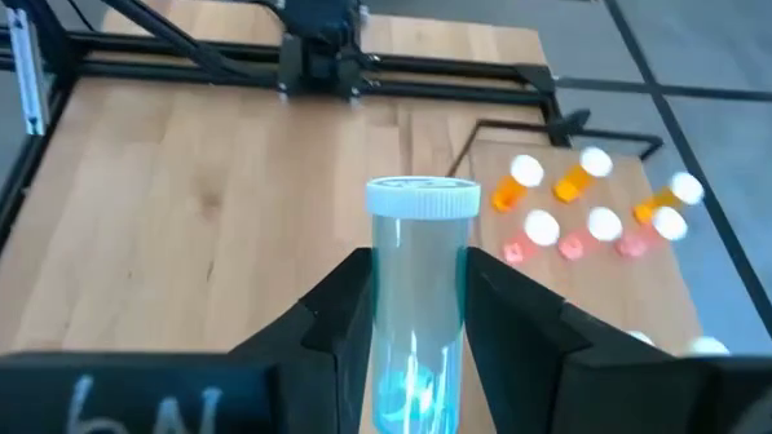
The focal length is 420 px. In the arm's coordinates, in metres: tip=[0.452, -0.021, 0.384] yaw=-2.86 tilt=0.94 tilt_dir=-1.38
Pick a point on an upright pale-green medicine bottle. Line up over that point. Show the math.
Upright pale-green medicine bottle: pixel (420, 297)
Where the gripper would land: (410, 268)
Offset right in the image ≈ 0.000 m
Offset up in the image ≈ -0.011 m
Image right, in the arm's axes = (cos(yaw), sin(yaw)) = (cos(-2.86), sin(-2.86)) = (-0.961, -0.278)
Image up, in the arm's axes = (-sin(yaw), cos(yaw)) = (0.278, -0.961)
Move = offset right × image right + offset up × image up = 0.000 × (-0.961, -0.278) + (-0.011) × (0.278, -0.961) = (-0.003, 0.011) m
New position = tip + move = (0.452, -0.021) + (-0.003, 0.011) = (0.449, -0.010) m
Distance to move = √((-0.003)² + 0.011²) = 0.011 m
Lined up before the move (within 0.02 m)? 0.011 < 0.02, so yes
